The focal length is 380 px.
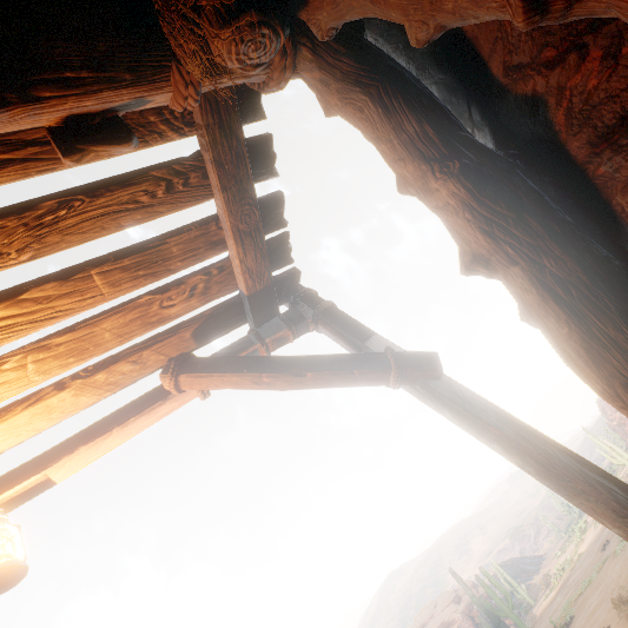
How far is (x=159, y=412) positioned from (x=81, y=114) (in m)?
2.21

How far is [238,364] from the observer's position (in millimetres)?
3050

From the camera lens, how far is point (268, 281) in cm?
336

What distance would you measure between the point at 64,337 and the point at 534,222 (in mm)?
2957

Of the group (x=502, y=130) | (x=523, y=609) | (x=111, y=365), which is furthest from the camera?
(x=523, y=609)

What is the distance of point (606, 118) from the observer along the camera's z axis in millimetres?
1269

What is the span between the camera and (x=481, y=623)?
15.3m

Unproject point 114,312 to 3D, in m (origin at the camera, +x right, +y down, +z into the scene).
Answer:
(-1.44, -0.02, 2.86)

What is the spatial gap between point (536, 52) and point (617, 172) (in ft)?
1.89

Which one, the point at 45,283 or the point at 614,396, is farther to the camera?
the point at 45,283

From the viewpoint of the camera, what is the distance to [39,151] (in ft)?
6.80

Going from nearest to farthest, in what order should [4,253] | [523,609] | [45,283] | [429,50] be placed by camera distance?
[429,50], [4,253], [45,283], [523,609]

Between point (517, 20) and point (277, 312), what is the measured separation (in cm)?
293

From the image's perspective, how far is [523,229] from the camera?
1.53 meters

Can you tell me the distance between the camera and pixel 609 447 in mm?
24024

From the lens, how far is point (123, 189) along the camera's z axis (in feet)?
7.95

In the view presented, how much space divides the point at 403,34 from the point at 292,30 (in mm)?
637

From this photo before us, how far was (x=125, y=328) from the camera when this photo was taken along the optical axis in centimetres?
296

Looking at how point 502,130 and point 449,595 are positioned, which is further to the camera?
point 449,595

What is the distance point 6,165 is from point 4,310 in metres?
0.89

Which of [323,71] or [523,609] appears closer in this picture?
[323,71]

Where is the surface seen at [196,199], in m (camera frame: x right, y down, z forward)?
(-0.84, -0.83, 2.73)

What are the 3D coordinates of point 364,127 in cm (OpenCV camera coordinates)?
(28, -101, 196)
